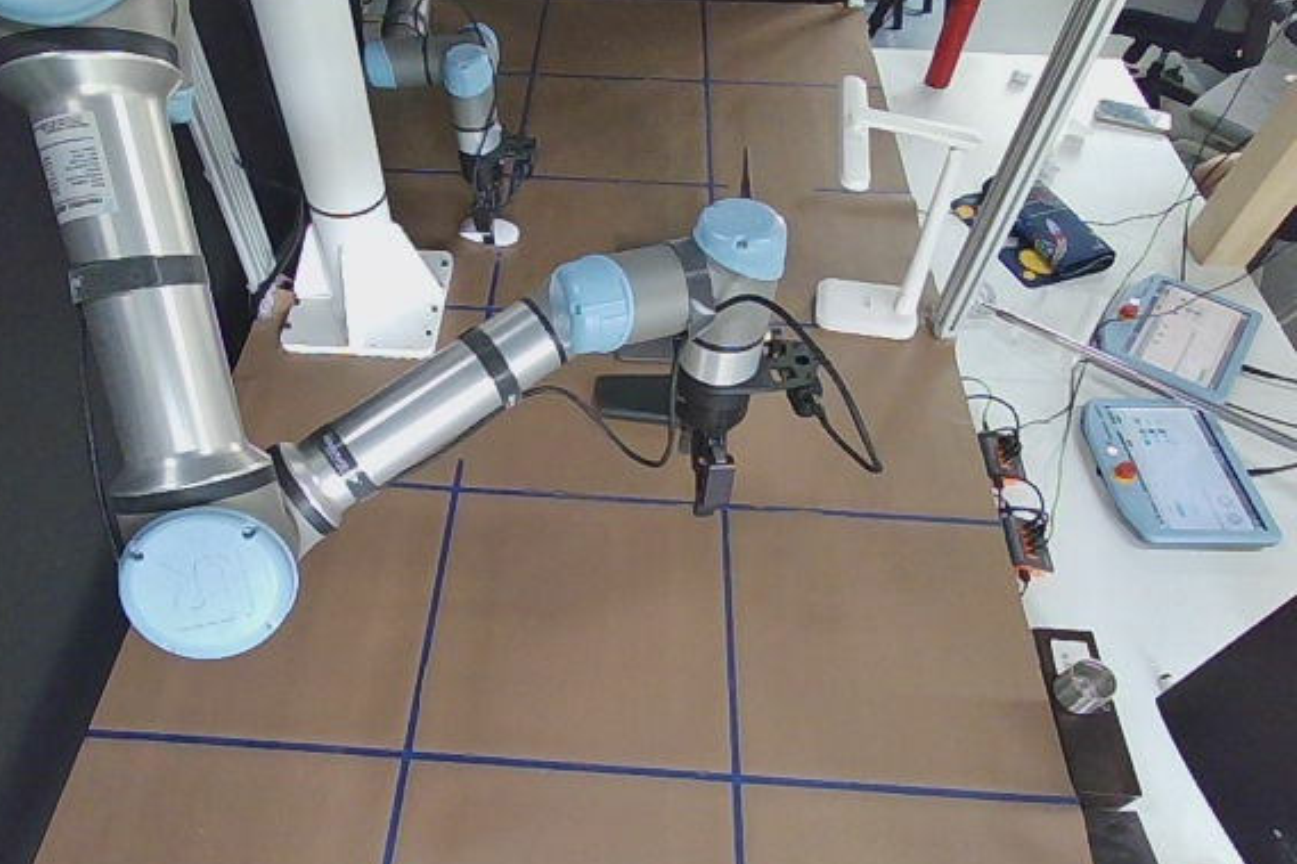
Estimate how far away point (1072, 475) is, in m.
1.40
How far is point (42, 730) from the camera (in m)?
1.12
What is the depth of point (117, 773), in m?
1.01
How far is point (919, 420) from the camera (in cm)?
133.2
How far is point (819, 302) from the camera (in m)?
1.48
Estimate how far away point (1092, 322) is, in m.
1.58
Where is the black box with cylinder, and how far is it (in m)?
(1081, 685), 1.083 m
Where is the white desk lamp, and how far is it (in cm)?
(871, 308), 144.8 cm
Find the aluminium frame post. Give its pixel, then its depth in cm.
(947, 320), 140.9 cm
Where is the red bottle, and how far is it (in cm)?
(958, 21), 200.7 cm
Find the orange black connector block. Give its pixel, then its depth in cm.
(1022, 507), 134.3 cm
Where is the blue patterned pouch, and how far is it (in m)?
(1049, 238), 1.716 m
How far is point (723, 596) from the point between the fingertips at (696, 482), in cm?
27.4
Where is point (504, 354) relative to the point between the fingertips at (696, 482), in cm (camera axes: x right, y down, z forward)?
-20.0, -11.0, -15.6
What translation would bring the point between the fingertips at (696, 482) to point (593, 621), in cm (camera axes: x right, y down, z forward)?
-10.7, 17.7, 19.5
